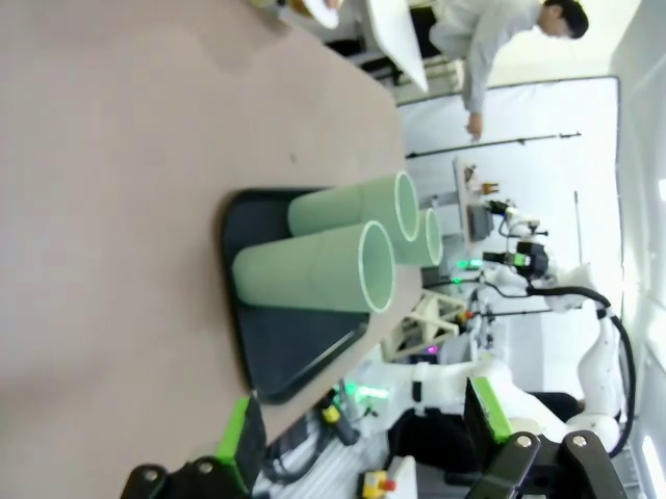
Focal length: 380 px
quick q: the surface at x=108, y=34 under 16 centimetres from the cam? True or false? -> False.
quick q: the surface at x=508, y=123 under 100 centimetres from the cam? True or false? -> False.
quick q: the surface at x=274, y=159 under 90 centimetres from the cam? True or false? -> True.
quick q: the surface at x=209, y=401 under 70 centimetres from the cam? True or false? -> True.
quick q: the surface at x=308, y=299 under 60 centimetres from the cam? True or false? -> True.
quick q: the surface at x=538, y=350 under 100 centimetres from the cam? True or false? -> False.
